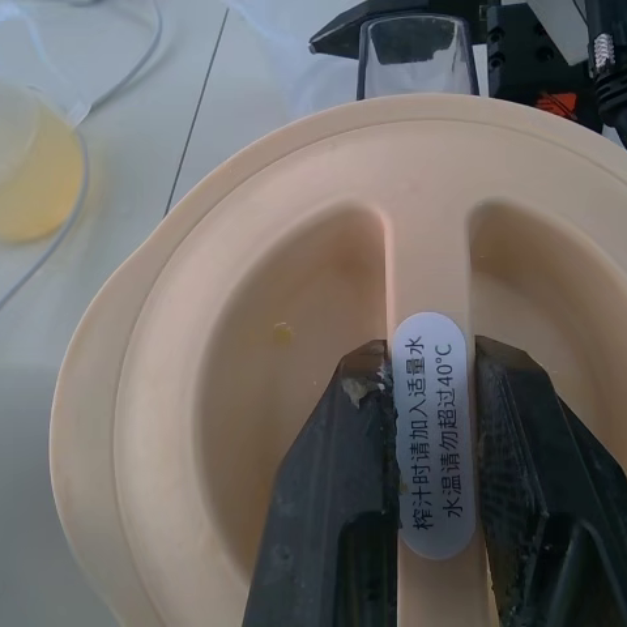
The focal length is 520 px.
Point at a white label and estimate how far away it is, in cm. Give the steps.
Position in the image: (429, 431)
Edge pixels: (427, 312), (440, 560)
Span in pixels = √((440 - 427)² + (560 - 312)²) = 248 px
Physical span ≈ 4.2 cm
Depth = focal length × physical span / span in pixels = 520 × 4.2 / 248 = 8.8 cm
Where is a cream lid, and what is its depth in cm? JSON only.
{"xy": [406, 340], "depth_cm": 9.2}
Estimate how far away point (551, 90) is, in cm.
15.9
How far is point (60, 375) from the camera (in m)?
0.098
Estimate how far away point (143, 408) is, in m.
0.094
